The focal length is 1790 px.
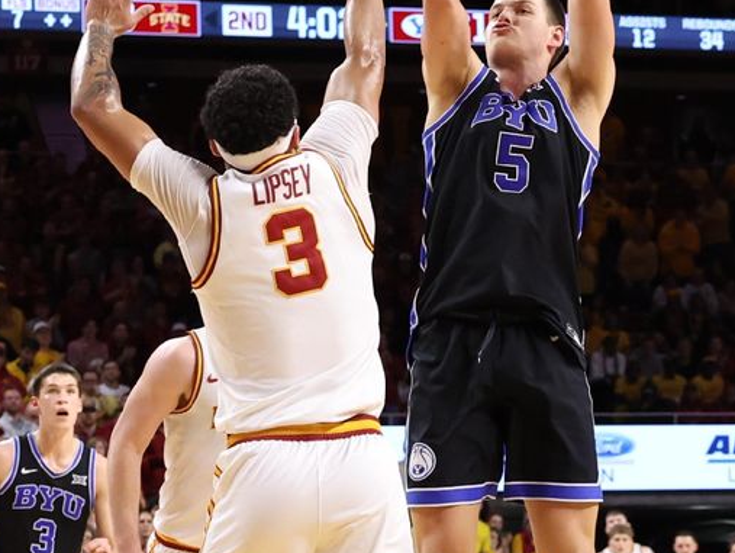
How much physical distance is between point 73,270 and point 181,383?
12.6m

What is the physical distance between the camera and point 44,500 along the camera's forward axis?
27.4ft

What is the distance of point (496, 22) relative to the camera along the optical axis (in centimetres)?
555

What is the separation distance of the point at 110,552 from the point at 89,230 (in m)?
12.4

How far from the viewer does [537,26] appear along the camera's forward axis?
5509 mm

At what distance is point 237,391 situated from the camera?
485 cm

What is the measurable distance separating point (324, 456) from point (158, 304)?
13.8 metres

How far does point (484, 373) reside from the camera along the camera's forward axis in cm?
513

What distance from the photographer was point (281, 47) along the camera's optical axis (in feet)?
71.3

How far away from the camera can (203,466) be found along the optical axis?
6949mm

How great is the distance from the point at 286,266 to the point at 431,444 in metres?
0.76

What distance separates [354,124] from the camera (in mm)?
5054

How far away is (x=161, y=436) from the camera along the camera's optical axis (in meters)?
16.4

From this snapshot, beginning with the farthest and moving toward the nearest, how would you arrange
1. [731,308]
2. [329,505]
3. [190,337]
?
[731,308] → [190,337] → [329,505]

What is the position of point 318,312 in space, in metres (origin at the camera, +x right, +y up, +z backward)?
(-0.13, -0.10, -4.77)

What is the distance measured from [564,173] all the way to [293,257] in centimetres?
101

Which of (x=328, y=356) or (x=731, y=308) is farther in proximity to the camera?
(x=731, y=308)

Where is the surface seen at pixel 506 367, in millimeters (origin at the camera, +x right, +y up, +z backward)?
(399, -262, -5128)

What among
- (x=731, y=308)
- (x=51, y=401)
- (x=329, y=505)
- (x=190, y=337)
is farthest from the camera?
(x=731, y=308)

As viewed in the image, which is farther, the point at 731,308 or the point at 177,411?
the point at 731,308

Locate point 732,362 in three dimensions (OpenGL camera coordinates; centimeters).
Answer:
(419, -98, -2055)

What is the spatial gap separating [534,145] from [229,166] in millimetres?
962

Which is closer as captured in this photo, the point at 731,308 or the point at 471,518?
the point at 471,518
